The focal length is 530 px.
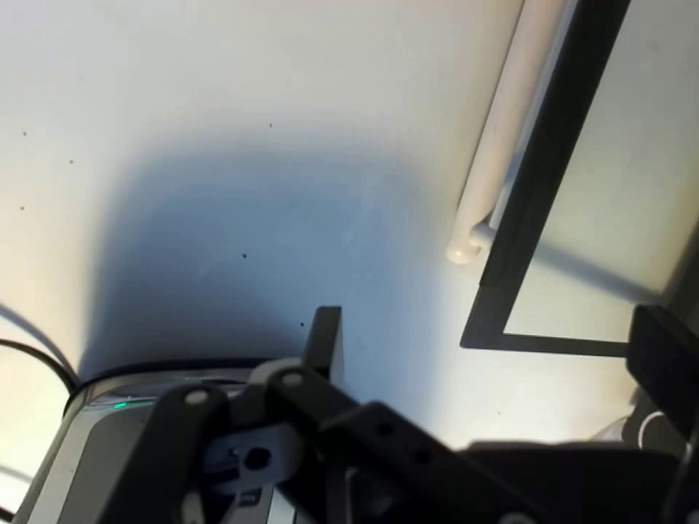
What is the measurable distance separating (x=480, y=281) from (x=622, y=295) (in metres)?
0.11

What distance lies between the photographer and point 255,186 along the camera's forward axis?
323 millimetres

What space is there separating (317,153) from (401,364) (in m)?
0.16

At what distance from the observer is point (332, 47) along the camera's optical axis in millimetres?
294

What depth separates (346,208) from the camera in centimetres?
33.3

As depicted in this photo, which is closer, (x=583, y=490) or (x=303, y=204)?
(x=583, y=490)

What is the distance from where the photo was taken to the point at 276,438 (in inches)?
4.53

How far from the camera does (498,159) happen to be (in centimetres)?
32.6

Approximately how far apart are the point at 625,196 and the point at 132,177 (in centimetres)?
30.7

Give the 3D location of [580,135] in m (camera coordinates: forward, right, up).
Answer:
(0.323, 0.144, 0.079)

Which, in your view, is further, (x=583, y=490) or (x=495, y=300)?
(x=495, y=300)

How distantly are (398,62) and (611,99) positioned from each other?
134 mm

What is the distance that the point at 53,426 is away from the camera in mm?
381

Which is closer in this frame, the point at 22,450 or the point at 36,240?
the point at 36,240

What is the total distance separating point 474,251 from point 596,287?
98 mm

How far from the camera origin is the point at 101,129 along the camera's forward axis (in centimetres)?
30.4

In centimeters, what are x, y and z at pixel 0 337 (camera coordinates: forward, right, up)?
(35.0, -21.7, -4.7)

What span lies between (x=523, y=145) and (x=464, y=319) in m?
0.12

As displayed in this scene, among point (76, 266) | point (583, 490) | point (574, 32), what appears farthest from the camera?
point (76, 266)

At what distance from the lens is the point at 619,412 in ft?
1.37

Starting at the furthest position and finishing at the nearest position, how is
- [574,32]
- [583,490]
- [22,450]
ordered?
[22,450] > [574,32] > [583,490]

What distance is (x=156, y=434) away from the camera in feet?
0.33

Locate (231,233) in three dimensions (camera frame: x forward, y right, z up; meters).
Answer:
(0.333, -0.071, 0.017)
